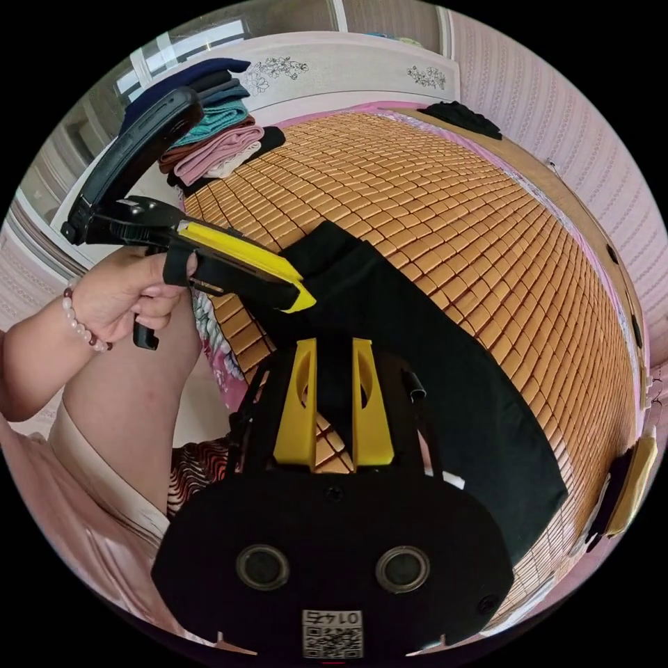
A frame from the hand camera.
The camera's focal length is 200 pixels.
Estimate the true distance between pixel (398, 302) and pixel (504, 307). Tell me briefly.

roughly 177 millimeters

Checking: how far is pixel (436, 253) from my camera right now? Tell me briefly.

Depth: 244 millimeters.

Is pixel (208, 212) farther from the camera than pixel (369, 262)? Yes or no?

yes

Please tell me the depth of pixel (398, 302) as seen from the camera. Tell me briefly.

Around 216 millimeters.

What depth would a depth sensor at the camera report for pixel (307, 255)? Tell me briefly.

242 millimeters, roughly.

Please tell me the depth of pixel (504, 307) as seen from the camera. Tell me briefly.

Roughly 222 millimeters from the viewpoint.

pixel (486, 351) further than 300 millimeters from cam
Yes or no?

no

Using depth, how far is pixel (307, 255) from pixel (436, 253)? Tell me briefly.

I get 182 millimeters.

